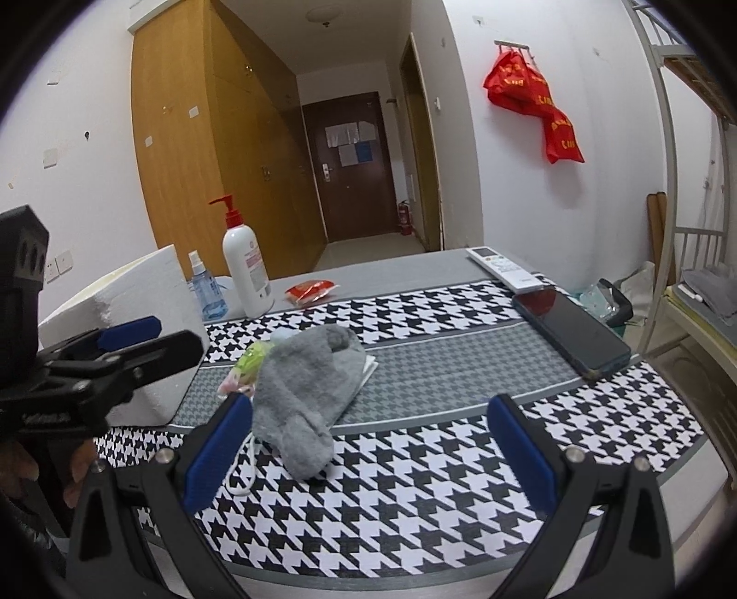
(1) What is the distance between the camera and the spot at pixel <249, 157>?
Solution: 1562 millimeters.
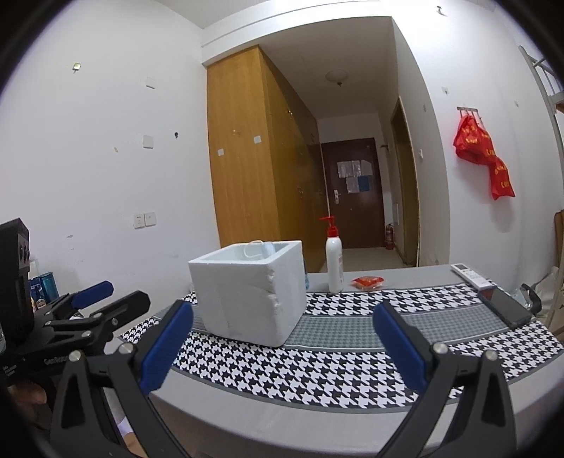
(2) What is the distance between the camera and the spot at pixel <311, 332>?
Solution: 388 millimeters.
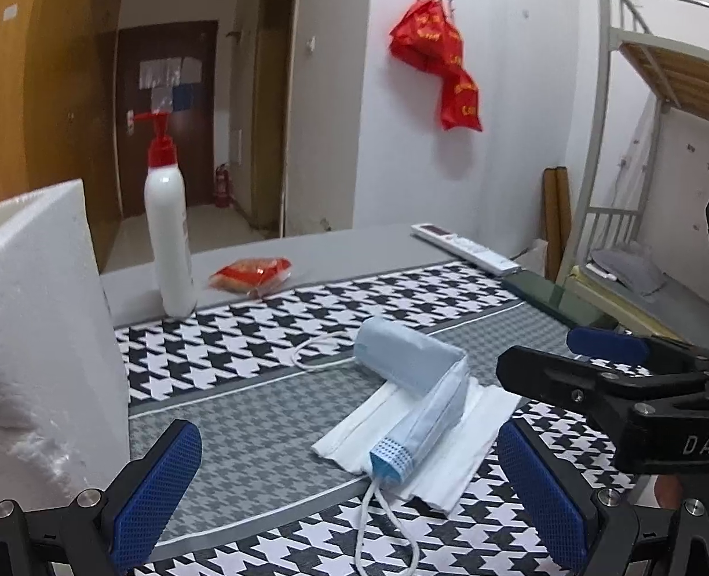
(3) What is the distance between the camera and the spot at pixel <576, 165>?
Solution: 1981 millimeters.
